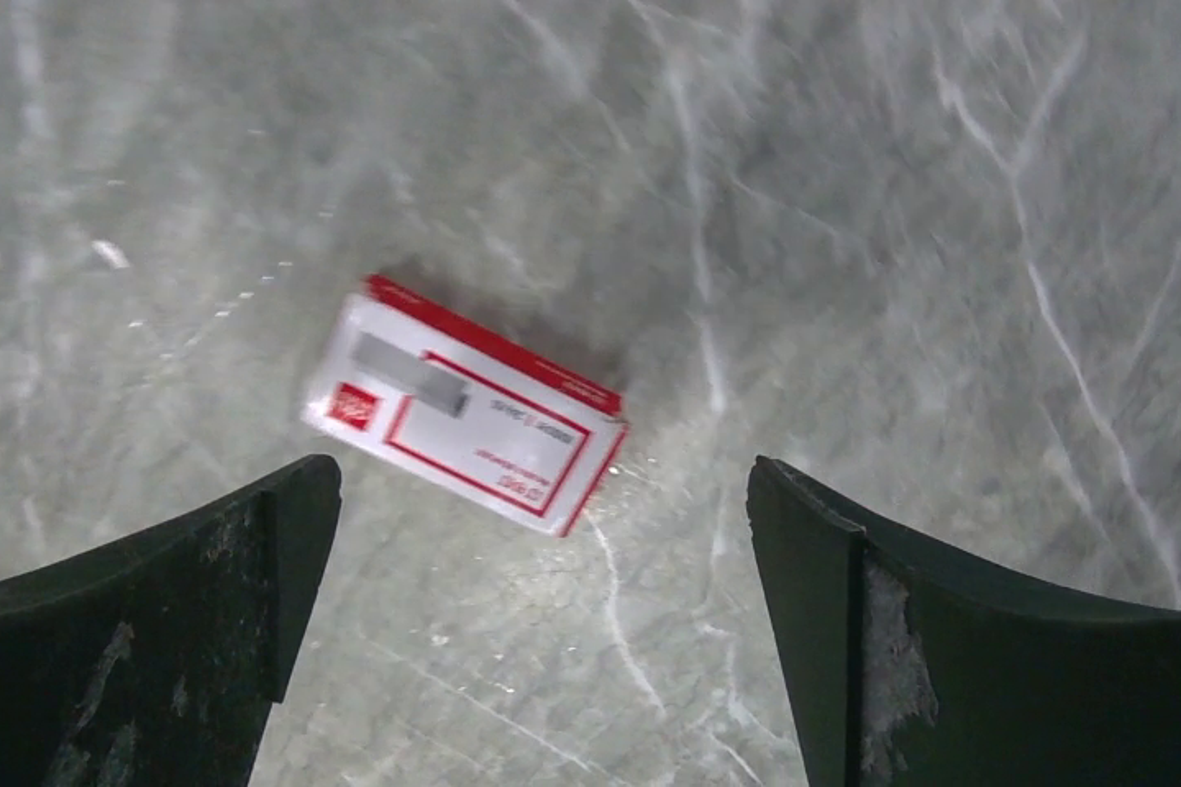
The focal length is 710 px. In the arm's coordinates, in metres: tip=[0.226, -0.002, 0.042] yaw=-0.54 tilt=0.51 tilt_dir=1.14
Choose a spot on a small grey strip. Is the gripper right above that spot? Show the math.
Small grey strip: at (437, 386)
Spot straight below the gripper: (551, 435)
Error right in the picture ≈ -0.026 m
Error up in the picture ≈ 0.012 m
Picture right, in the arm's axes = (cos(yaw), sin(yaw)) = (cos(-0.54), sin(-0.54)) = (0.858, -0.514)
Picture up, in the arm's axes = (-sin(yaw), cos(yaw)) = (0.514, 0.858)
Move = error right × picture right + error up × picture up = -0.026 × (0.858, -0.514) + 0.012 × (0.514, 0.858) = (-0.016, 0.024) m
Goal = tip + move = (0.226, -0.002) + (-0.016, 0.024) = (0.210, 0.022) m
Distance to move = √((-0.016)² + 0.024²) = 0.029 m
Lined up (within 0.02 m)? 0.029 ≥ 0.02, so no
